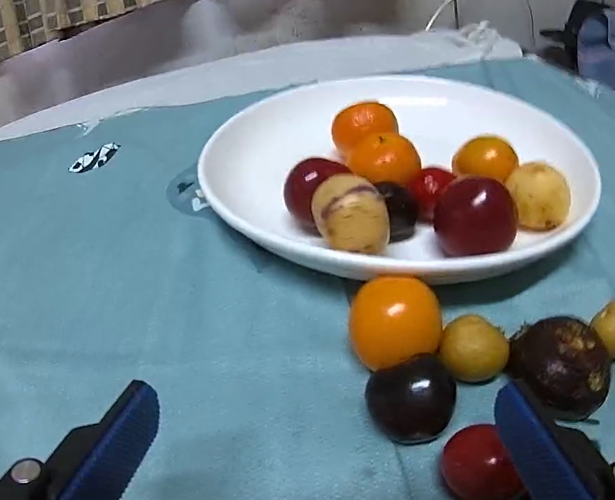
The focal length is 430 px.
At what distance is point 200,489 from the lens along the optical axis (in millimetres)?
132

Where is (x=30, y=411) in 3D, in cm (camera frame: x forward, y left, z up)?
(15.7, 13.1, -7.4)

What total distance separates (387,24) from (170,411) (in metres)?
1.13

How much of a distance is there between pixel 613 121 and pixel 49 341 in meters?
0.45

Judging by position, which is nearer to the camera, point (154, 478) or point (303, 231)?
point (154, 478)

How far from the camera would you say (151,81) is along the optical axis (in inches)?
21.55

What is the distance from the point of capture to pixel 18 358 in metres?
0.18

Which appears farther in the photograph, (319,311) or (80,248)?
(80,248)

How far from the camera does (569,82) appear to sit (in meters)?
0.38

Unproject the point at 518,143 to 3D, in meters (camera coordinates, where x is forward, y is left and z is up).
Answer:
(0.286, -0.158, 0.081)

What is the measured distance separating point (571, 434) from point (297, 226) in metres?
0.18

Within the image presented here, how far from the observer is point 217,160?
0.27 meters

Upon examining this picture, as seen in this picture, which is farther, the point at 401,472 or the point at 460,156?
the point at 460,156

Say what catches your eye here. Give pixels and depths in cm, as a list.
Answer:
- big red fruit (475, 215): 17.9 cm
- pale striped fruit (350, 213): 17.6 cm
- brown round fruit (560, 367): 13.1 cm
- dark plum (410, 398): 13.2 cm
- white plate (243, 150): 29.1 cm

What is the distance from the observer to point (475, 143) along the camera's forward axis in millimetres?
233

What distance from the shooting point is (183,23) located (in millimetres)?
913

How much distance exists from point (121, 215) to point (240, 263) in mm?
111

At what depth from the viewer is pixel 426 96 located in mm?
340
